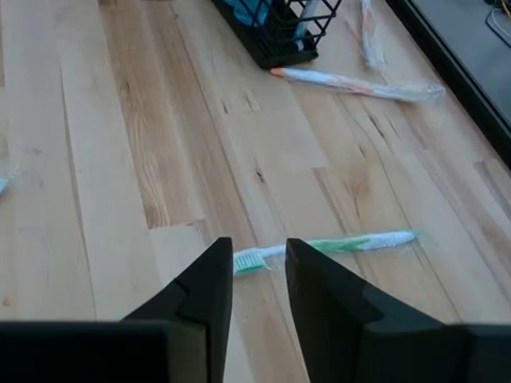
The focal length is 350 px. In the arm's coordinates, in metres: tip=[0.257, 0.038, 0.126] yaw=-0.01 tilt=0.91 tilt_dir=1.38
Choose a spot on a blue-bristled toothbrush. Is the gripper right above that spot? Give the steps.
Blue-bristled toothbrush: at (249, 259)
Spot straight below the gripper: (194, 325)
Offset right in the image ~ 0.036 m
Offset up in the image ~ 0.044 m
Image right, in the arm's axes = (cos(yaw), sin(yaw)) = (cos(-0.01), sin(-0.01)) = (1.000, -0.010)
Image up, in the arm's axes = (-sin(yaw), cos(yaw)) = (0.010, 1.000)
Move = offset right * image right + offset up * image up = 0.036 * (1.000, -0.010) + 0.044 * (0.010, 1.000) = (0.036, 0.044) m
New position = tip + move = (0.257, 0.038) + (0.036, 0.044) = (0.293, 0.082) m
Distance to move = sqrt(0.036**2 + 0.044**2) = 0.057 m
Lined up (within 0.02 m)? 0.057 >= 0.02, so no
